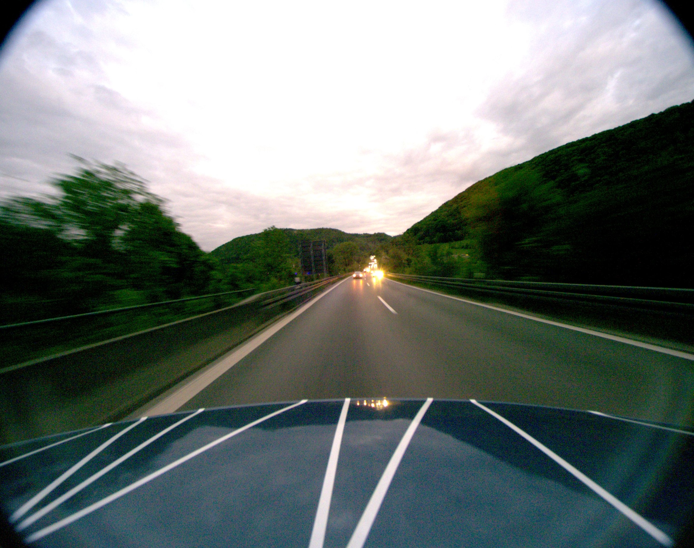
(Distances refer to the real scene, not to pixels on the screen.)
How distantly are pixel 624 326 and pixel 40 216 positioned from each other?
104 feet

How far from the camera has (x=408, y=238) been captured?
75607mm

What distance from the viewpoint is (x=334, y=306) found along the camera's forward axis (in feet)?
39.6

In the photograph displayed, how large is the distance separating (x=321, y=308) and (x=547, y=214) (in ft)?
40.7

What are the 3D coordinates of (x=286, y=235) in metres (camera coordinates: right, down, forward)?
(-9.80, -6.49, 38.66)

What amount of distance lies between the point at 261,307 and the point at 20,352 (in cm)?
858

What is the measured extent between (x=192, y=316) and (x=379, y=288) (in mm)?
16695

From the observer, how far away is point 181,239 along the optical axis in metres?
31.5

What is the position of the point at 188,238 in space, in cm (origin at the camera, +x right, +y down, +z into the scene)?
(-2334, -554, 3565)

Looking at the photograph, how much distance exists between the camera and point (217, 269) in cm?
2434

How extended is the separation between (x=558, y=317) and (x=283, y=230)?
119 ft

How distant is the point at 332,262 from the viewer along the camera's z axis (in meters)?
77.5

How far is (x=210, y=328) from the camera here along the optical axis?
4842 millimetres

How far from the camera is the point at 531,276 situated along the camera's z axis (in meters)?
11.6

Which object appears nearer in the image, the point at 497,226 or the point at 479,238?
the point at 479,238

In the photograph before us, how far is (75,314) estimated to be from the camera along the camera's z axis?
12224mm

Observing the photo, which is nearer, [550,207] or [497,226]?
[550,207]

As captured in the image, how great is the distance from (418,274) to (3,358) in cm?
3300

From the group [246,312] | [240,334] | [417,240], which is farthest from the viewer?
[417,240]

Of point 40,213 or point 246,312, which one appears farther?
point 40,213

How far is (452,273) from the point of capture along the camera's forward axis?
24.1 metres

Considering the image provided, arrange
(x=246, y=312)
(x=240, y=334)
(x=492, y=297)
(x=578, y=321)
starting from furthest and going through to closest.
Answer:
(x=492, y=297)
(x=578, y=321)
(x=246, y=312)
(x=240, y=334)

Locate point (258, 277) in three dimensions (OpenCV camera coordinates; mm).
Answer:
(-13927, 165, 37691)
